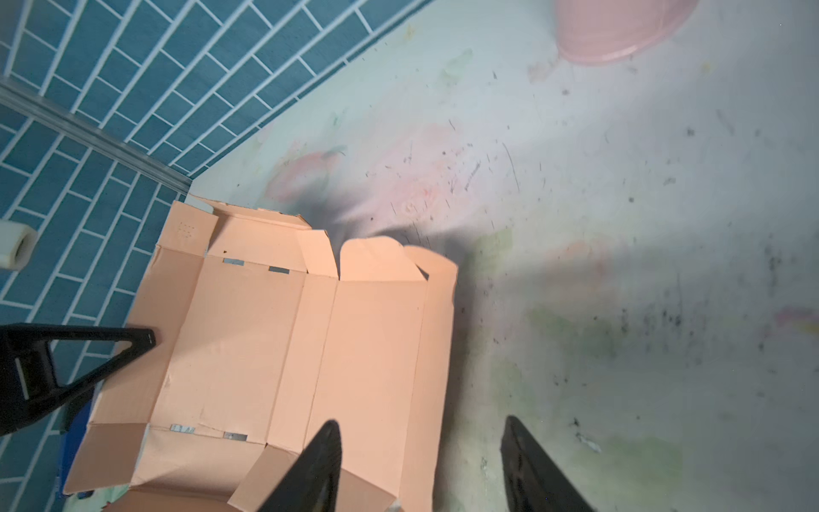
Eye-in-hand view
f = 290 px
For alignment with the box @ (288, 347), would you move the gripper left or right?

left

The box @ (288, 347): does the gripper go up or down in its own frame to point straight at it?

down

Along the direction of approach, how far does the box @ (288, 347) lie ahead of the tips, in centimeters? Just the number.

15.4

